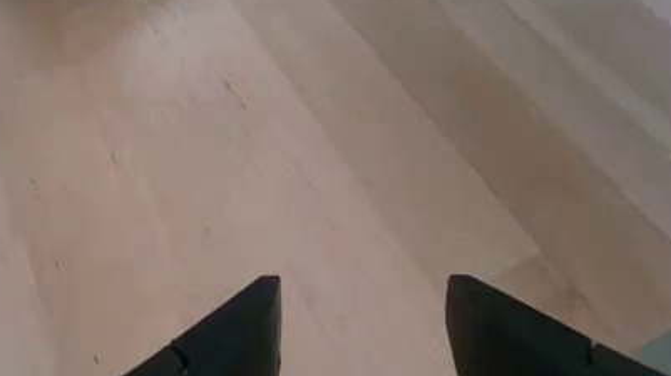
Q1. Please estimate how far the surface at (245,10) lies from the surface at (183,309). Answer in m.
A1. 0.174 meters

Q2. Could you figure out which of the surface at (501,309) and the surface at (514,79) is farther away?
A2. the surface at (514,79)

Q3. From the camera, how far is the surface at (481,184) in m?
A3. 0.240 meters

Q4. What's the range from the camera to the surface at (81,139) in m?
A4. 0.257 meters

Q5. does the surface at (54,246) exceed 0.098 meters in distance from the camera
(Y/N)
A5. Y

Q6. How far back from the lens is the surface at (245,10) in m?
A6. 0.304 meters

